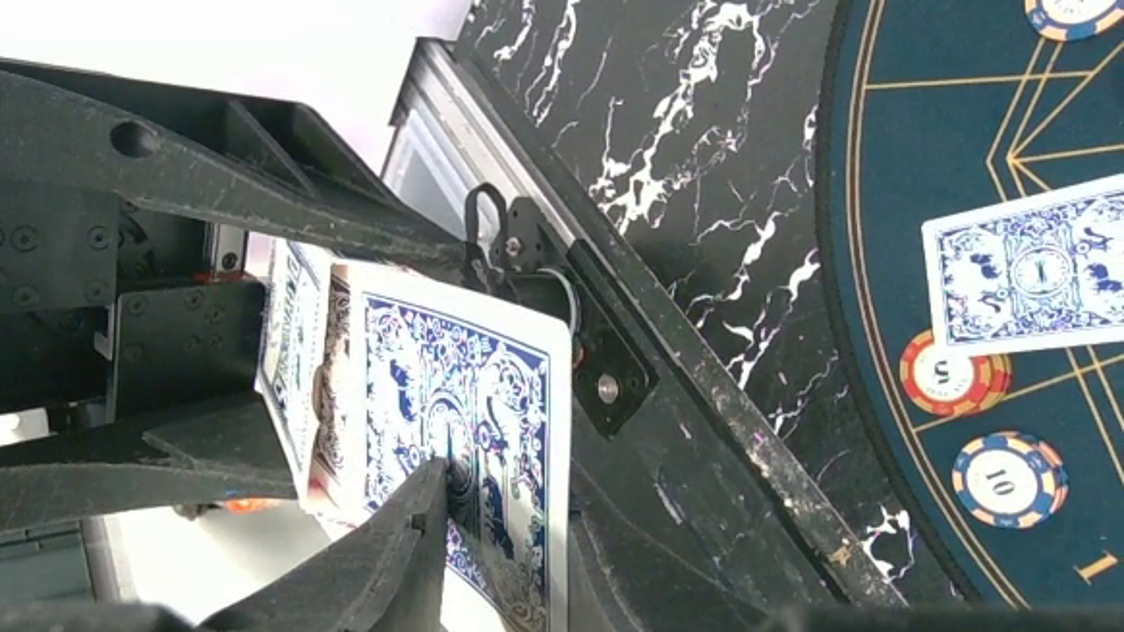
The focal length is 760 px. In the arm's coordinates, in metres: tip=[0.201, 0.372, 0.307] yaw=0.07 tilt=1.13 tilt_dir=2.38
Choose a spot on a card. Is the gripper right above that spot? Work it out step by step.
Card: at (1022, 271)
Where the gripper would land: (1066, 374)
Gap right in the image ≈ -0.017 m
Gap up in the image ≈ 0.042 m
Image right, in the arm's axes = (cos(yaw), sin(yaw)) = (cos(0.07), sin(0.07)) = (0.998, 0.070)
Image up, in the arm's axes = (-sin(yaw), cos(yaw)) = (-0.070, 0.998)
Move = gap right × image right + gap up × image up = -0.017 × (0.998, 0.070) + 0.042 × (-0.070, 0.998) = (-0.020, 0.041) m
Target = tip + move = (0.201, 0.372) + (-0.020, 0.041) = (0.181, 0.413) m
Distance to move = √((-0.020)² + 0.041²) = 0.046 m
Lined up (within 0.02 m)? 0.046 ≥ 0.02, so no
